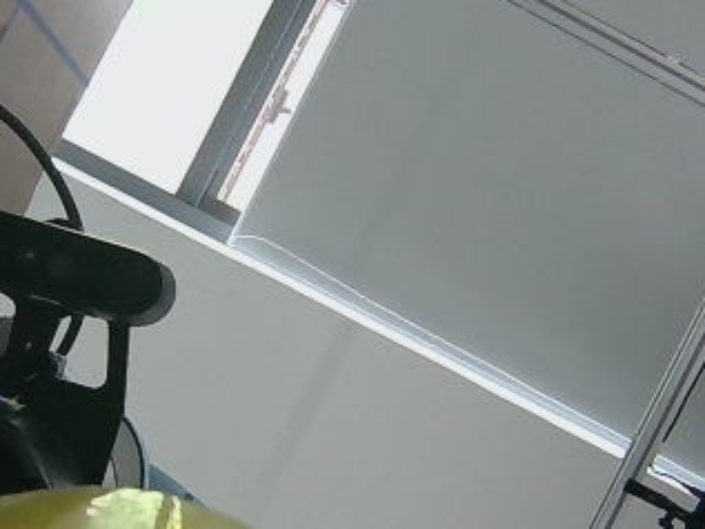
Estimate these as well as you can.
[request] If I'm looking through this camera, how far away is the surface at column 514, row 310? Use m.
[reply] 2.471
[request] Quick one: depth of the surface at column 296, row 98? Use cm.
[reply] 260.4
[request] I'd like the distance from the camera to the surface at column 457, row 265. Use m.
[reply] 2.466
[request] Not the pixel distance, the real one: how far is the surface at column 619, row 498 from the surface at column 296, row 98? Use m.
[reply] 1.494
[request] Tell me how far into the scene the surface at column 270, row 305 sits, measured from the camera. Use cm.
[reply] 238.4
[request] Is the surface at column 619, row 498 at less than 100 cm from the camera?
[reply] no
